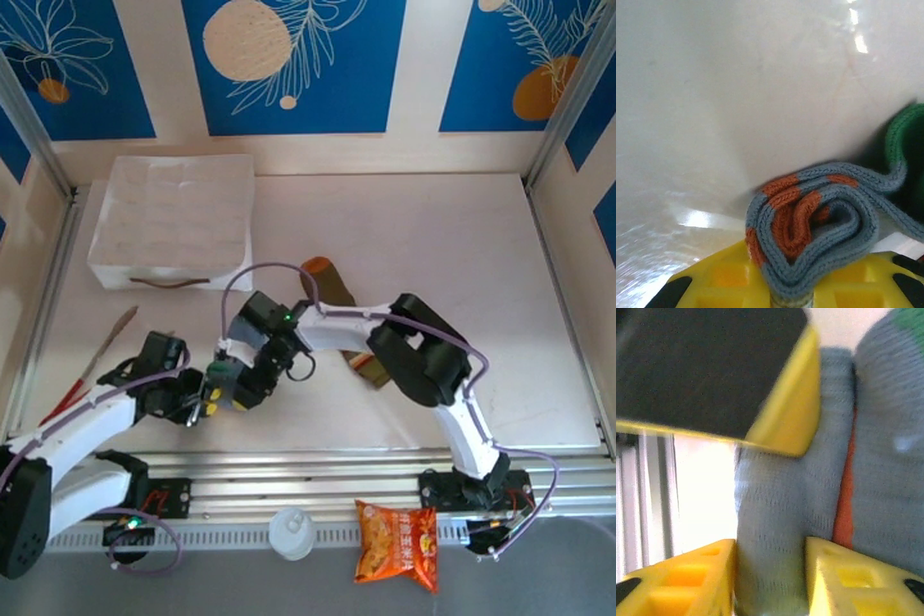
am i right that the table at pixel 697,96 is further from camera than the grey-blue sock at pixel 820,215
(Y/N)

N.

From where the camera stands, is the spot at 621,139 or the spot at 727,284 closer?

The spot at 621,139.

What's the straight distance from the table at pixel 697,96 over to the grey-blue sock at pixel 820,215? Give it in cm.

About 4.8 cm.

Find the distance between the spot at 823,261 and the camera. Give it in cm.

About 6.3 cm.

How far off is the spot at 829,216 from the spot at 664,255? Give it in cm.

About 5.2 cm.

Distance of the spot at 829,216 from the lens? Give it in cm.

About 7.4 cm.

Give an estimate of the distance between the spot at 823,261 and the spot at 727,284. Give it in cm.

About 2.8 cm.

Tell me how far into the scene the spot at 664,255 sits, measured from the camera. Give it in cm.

About 8.0 cm.

